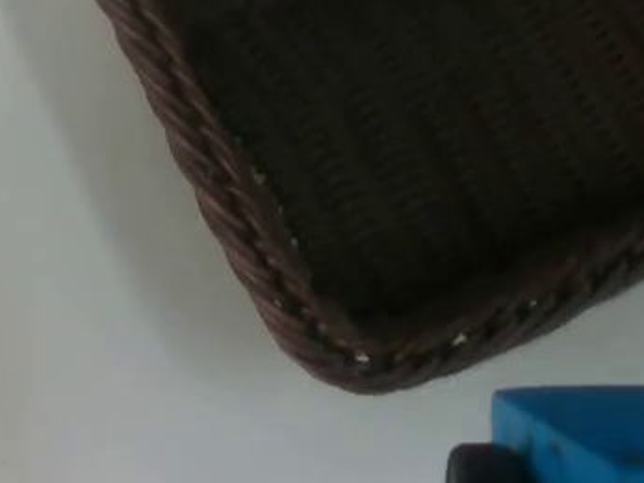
Query: How far off is the spot at column 637, row 175 from whoever took this picture, in centimeters?
Result: 44 centimetres
Query: The spot at column 154, row 294 is how far from the camera, in centimeters?
Result: 40 centimetres
Query: Tell me how far into the scene the spot at column 277, row 450 sits, measured from the camera. Measure in centimeters.
Result: 39 centimetres
Query: How far back from the lens is the spot at column 141, row 127, in centimeters?
Result: 42 centimetres
Query: How far from the camera would you say the spot at column 0, row 305 is, in centimeters?
Result: 38 centimetres
Query: Along the viewing direction, how far away is the spot at column 431, row 192, in centimeters?
Result: 41 centimetres
Query: What depth would a depth sensor at the camera report for the spot at column 6, row 320, in centimeters?
Result: 38 centimetres
